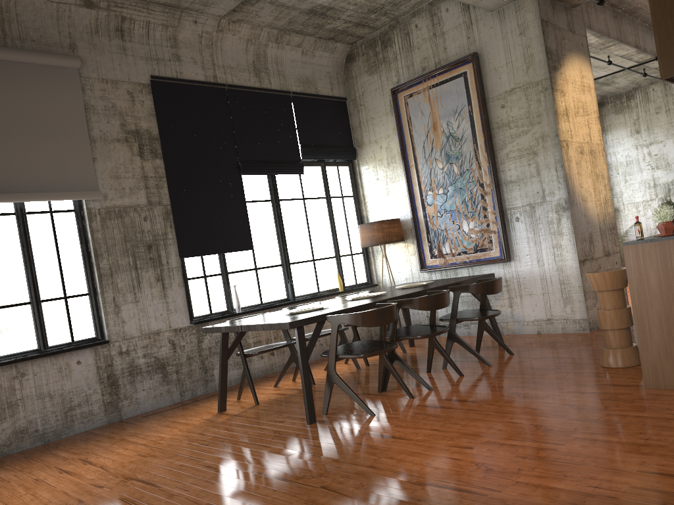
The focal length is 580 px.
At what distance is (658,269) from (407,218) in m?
5.40

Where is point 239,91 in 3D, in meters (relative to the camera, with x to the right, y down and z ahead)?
(-1.50, -2.76, 8.93)

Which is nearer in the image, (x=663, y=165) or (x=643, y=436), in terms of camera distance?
(x=643, y=436)

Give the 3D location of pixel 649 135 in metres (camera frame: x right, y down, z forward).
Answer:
(9.25, -4.01, 17.24)

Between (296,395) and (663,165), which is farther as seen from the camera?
(663,165)

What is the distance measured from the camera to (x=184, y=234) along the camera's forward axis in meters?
8.04

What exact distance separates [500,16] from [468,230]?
10.2ft

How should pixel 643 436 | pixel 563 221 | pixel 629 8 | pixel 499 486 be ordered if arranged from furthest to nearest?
1. pixel 629 8
2. pixel 563 221
3. pixel 643 436
4. pixel 499 486

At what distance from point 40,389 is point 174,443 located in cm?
202

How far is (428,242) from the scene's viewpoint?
31.5ft

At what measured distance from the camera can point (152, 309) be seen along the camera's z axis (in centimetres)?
759

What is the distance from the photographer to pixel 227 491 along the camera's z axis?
415cm

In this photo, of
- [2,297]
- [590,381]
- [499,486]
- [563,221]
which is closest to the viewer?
[499,486]

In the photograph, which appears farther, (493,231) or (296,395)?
(493,231)

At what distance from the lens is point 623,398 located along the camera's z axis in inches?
189

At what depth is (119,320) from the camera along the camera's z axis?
728 centimetres

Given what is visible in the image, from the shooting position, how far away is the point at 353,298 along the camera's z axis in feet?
23.5

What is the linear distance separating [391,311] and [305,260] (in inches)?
160

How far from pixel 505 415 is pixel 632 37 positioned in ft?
31.3

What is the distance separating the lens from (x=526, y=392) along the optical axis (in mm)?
5468

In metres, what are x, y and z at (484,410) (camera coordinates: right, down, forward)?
(1.29, 1.22, 5.09)

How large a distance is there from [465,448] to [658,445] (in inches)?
49.0

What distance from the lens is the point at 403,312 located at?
32.8ft
